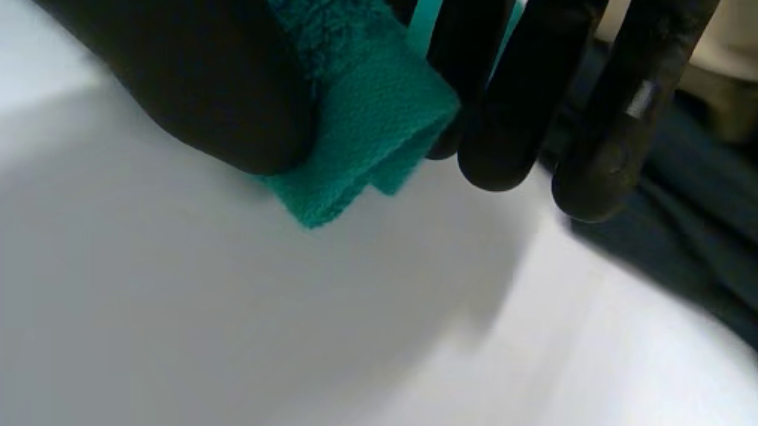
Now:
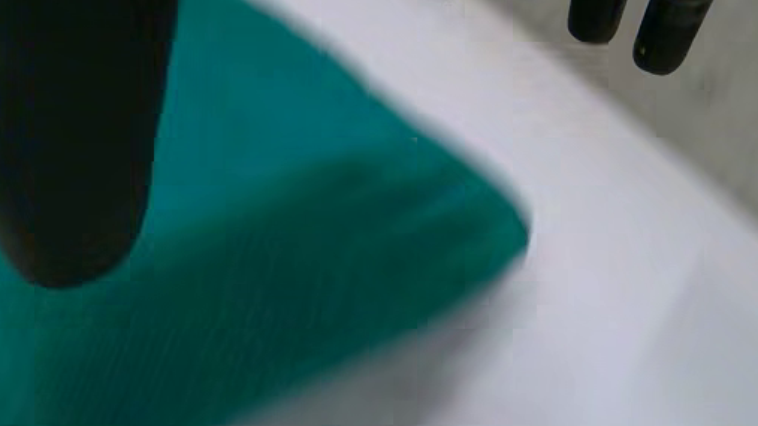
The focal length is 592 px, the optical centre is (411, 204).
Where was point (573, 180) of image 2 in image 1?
out of view
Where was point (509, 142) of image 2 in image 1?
out of view
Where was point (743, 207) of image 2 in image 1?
out of view
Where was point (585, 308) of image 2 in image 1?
out of view
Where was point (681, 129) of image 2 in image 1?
out of view
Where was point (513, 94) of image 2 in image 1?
out of view
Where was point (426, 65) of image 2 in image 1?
out of view
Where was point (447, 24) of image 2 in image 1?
out of view
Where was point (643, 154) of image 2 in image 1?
out of view
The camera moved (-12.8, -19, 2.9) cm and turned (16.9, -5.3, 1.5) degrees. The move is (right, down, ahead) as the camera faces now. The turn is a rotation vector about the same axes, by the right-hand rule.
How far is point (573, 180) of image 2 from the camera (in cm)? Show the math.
Same point in image 1: out of view, so can't triangulate
Depth ≈ 44.3 cm
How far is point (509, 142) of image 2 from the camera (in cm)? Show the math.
Same point in image 1: out of view, so can't triangulate
Depth ≈ 43.1 cm
